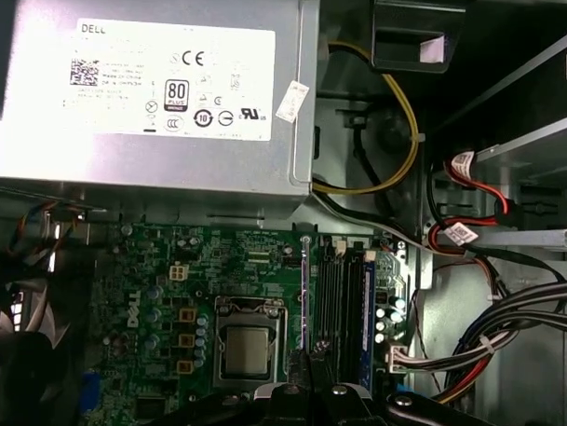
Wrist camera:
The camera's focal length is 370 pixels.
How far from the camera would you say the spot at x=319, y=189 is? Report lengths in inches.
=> 10.2
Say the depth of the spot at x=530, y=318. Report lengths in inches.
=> 8.3
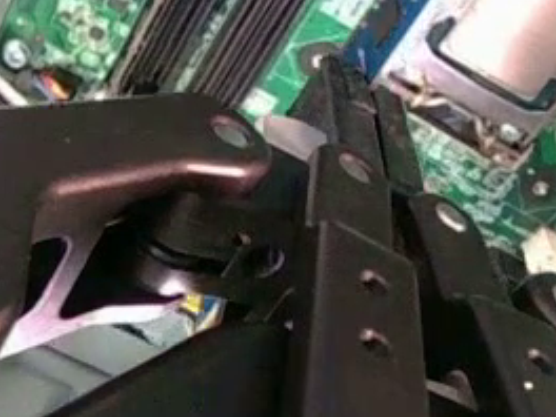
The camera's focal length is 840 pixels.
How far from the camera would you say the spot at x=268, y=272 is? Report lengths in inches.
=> 4.5
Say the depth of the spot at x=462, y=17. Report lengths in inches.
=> 8.3
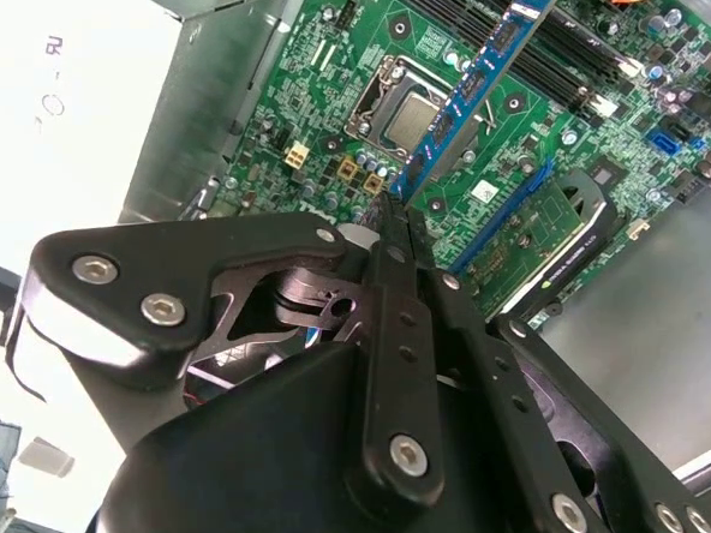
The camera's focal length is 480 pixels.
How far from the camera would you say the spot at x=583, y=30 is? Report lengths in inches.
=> 8.9
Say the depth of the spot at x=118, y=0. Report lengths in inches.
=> 4.7
